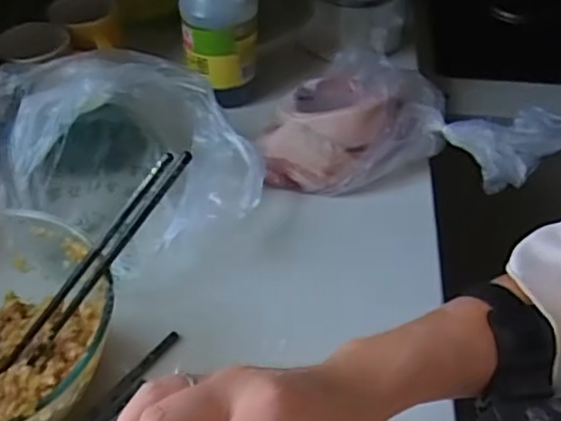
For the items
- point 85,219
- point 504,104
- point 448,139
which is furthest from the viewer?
point 504,104

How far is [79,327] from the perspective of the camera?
0.483 metres

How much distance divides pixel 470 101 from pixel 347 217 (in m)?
0.402

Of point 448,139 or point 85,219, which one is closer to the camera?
point 85,219

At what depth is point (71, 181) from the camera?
0.598 m

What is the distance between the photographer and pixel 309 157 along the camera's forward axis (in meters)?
0.638

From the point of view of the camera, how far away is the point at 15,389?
0.452 metres

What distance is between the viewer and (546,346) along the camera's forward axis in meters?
0.368

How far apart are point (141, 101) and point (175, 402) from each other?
40.9 centimetres

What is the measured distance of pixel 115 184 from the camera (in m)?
0.633

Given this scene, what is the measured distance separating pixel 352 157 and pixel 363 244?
9.1cm

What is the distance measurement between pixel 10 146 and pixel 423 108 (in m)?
0.414

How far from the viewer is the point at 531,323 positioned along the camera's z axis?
376 mm

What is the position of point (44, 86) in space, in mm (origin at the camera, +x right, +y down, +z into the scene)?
(-230, -120, 609)

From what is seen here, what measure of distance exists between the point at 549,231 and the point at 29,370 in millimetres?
378

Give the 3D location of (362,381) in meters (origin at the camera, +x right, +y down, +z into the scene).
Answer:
(0.041, 0.086, 0.316)

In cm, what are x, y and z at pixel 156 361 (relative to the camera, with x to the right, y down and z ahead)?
(-10.1, 12.3, 50.2)

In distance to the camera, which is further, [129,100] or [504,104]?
[504,104]

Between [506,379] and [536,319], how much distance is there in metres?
0.040

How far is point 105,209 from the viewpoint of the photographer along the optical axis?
624 millimetres

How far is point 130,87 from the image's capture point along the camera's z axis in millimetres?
611

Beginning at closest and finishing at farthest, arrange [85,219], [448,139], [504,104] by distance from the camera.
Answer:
[85,219] → [448,139] → [504,104]
